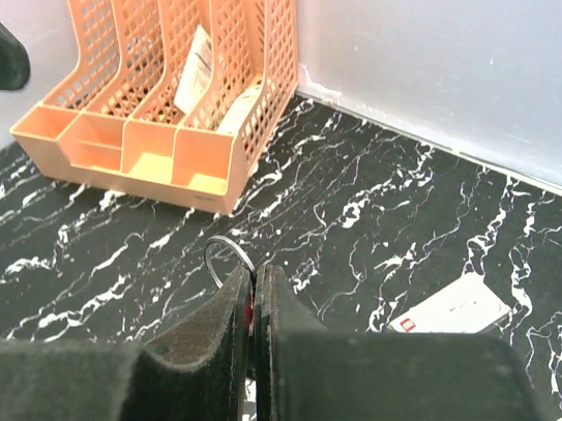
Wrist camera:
depth at the back wall at (x=453, y=67) (m)	0.551
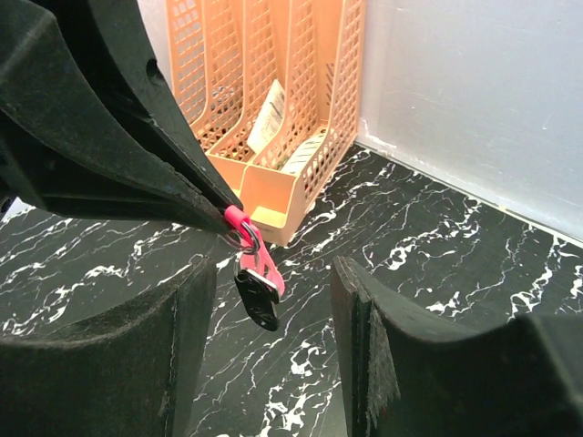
depth at point (x=419, y=239) (m)	0.520
